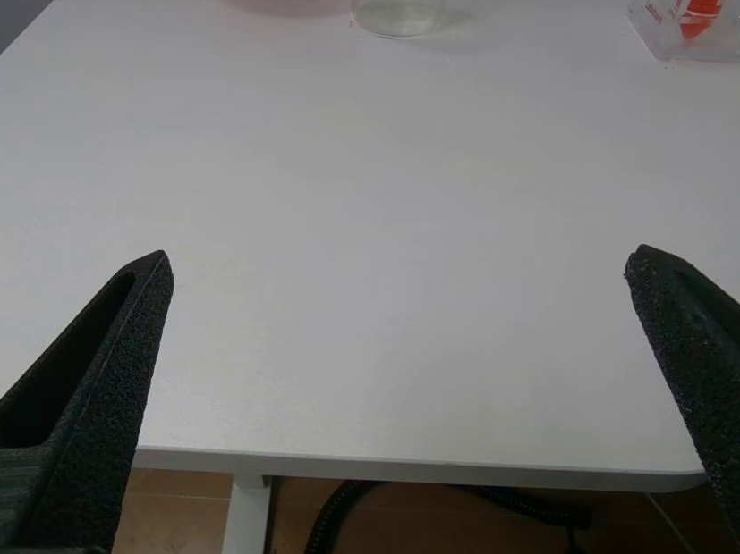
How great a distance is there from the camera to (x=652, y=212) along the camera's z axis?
1.069 ft

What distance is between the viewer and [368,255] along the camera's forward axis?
11.57 inches

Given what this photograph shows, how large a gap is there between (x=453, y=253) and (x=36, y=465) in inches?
9.68

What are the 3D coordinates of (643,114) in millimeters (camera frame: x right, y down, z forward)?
(184, -109, 393)

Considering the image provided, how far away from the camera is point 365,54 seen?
433mm

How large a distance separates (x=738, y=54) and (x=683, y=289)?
455mm

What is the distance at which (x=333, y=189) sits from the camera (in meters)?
0.33

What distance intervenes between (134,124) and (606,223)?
28.9 cm

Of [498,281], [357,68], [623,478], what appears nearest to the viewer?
[623,478]

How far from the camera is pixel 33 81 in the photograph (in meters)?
0.39

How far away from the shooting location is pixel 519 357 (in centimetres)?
25.7

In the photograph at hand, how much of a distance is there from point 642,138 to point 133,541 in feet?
2.88

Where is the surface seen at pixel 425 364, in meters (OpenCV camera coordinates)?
(0.024, 0.038, 0.252)

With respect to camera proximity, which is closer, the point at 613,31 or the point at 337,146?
the point at 337,146

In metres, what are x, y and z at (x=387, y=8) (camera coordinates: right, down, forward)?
(0.013, -0.206, 0.445)

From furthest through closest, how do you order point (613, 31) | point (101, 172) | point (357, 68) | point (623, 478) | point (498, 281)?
1. point (613, 31)
2. point (357, 68)
3. point (101, 172)
4. point (498, 281)
5. point (623, 478)

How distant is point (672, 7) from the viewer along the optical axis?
45.2 cm

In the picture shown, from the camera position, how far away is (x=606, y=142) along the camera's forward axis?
0.37 metres

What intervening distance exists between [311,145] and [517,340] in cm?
17.6

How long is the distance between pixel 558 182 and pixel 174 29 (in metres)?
0.32

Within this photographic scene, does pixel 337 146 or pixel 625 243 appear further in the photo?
pixel 337 146

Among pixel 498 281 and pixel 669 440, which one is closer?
pixel 669 440

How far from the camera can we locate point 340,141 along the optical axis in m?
0.36
